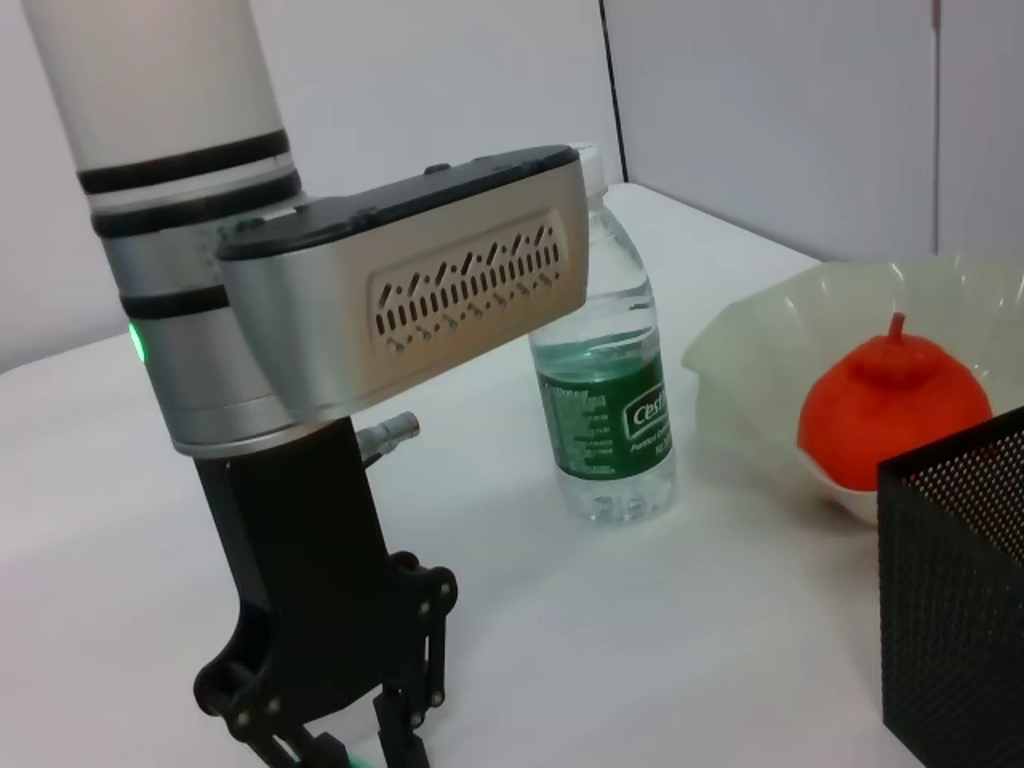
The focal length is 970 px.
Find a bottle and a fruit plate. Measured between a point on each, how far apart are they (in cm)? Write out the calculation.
Bottle: pixel (596, 356), depth ≈ 42.5 cm
Fruit plate: pixel (759, 359), depth ≈ 51.3 cm
Gap across the image ≈ 9.3 cm
Depth gap = 51.3 - 42.5 = 8.8 cm
Distance = sqrt(gap across the image^2 + depth gap^2) = sqrt(9.3^2 + 8.8^2) = 12.8 cm
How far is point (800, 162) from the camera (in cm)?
68.6
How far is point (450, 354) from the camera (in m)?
0.27
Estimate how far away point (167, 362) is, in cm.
26.0
